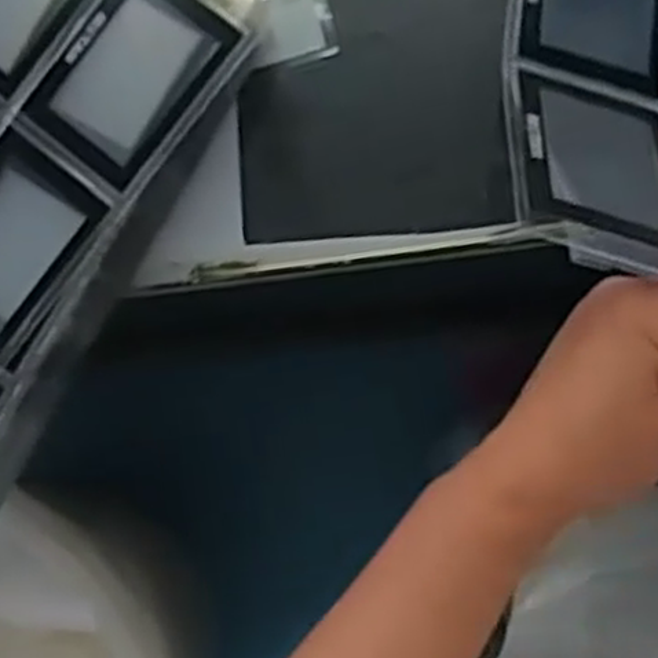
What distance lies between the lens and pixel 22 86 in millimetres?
456

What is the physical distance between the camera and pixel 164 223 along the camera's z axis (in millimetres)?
505

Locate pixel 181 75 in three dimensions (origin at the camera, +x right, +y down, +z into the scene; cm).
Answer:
(-6.5, -10.9, 44.9)

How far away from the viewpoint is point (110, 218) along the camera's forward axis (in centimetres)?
45.0

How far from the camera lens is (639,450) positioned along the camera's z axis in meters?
0.389

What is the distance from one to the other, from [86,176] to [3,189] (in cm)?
4.0

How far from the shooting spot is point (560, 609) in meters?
0.535

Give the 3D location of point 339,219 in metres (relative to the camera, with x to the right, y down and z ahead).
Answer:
(0.004, -0.053, 0.514)

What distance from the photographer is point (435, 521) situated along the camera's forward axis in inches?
14.82

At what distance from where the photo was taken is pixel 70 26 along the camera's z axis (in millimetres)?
456

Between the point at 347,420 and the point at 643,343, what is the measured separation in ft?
1.888

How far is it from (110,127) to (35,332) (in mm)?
96

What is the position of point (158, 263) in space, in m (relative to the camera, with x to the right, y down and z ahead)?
(-0.084, -0.032, 0.504)

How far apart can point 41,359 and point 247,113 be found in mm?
157

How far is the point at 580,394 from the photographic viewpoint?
14.83 inches

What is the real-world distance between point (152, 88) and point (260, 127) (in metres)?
0.072

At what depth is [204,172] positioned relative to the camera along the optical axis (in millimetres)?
508
